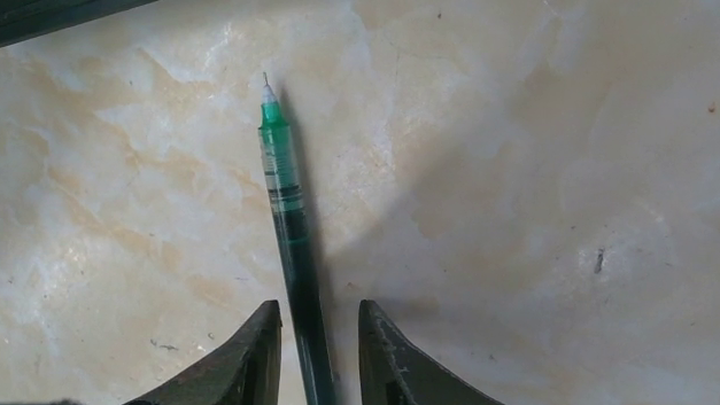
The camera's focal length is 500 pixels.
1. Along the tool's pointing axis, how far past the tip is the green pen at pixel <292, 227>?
1.6 cm.
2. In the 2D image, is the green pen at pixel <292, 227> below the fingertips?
No.
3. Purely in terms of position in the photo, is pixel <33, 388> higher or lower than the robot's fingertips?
Lower.
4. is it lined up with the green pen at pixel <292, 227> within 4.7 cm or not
Yes.
